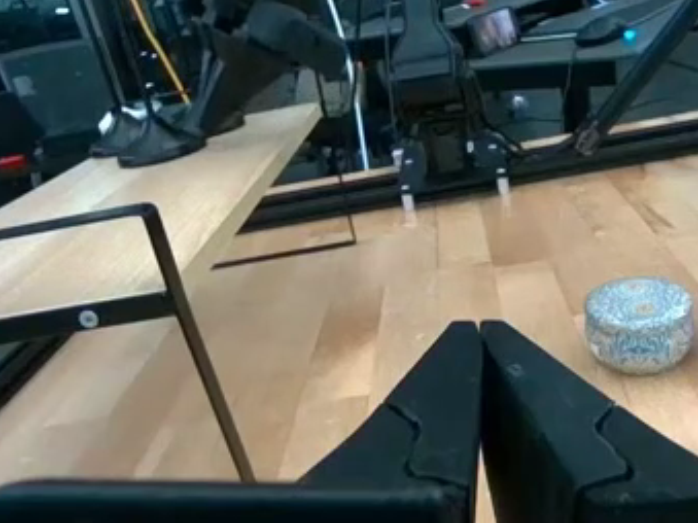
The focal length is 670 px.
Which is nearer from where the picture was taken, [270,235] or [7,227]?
[7,227]

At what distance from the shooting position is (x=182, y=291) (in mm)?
274

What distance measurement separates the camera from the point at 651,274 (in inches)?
19.12

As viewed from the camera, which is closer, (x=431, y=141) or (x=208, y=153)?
(x=208, y=153)

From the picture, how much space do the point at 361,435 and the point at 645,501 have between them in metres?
0.030

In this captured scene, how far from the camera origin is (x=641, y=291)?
39.3cm

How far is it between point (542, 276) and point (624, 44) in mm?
715

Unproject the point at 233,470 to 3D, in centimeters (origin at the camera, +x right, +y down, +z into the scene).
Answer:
(-6.5, 12.1, 39.9)

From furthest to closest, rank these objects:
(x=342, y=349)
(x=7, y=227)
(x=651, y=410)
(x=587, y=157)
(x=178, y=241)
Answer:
1. (x=587, y=157)
2. (x=342, y=349)
3. (x=7, y=227)
4. (x=651, y=410)
5. (x=178, y=241)

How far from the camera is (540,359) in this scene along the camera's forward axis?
0.087 m

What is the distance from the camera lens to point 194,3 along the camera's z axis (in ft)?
1.559

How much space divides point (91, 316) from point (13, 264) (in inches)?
3.79

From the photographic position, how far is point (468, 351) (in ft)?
0.296

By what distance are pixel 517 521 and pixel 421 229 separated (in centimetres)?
60.9

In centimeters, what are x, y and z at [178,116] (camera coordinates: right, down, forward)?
(-13.6, -11.7, 54.6)

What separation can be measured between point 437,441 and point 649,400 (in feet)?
1.116

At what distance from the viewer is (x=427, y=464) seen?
0.061 meters

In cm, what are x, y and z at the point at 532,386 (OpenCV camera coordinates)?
(2.2, 1.5, 7.9)

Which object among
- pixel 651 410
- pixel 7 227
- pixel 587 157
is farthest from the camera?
pixel 587 157

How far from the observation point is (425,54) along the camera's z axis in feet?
2.240

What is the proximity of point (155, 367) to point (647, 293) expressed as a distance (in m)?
0.369

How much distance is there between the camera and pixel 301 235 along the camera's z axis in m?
0.747

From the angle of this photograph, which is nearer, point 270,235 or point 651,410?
point 651,410
